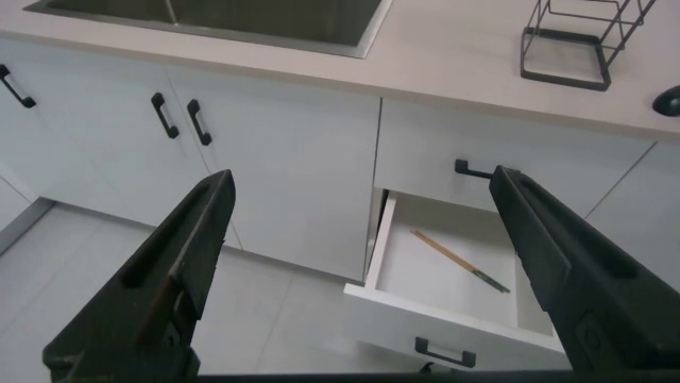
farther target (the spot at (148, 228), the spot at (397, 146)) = spot at (148, 228)
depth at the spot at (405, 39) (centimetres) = 58.9
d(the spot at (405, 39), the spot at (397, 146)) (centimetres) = 17.8
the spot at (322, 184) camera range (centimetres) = 72.0
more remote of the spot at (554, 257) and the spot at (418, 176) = spot at (418, 176)
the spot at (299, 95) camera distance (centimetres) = 56.2
